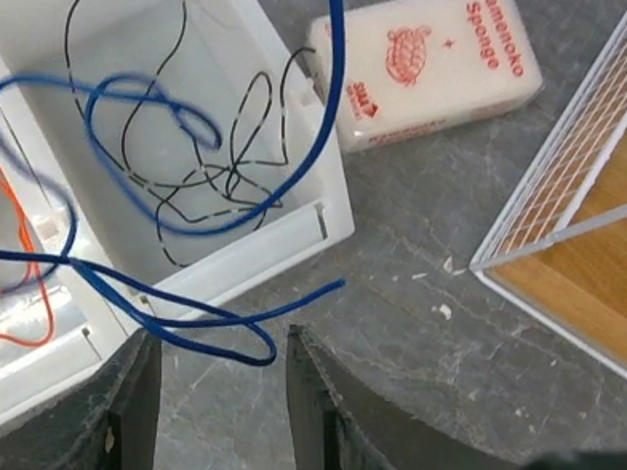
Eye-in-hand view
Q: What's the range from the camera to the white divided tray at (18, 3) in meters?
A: 0.289
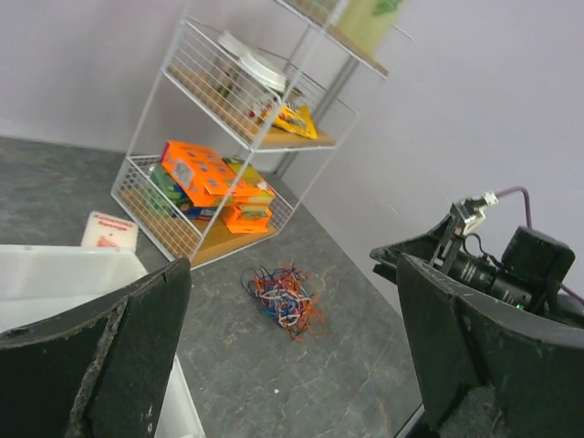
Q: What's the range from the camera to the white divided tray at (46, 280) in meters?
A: 0.398
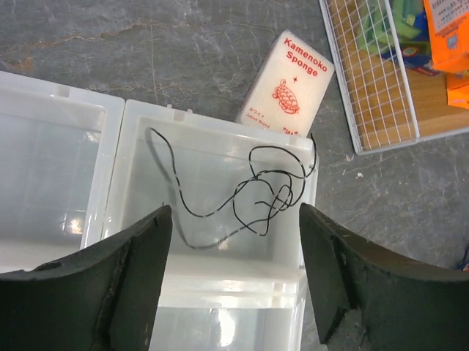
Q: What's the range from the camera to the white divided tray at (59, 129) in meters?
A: 0.239
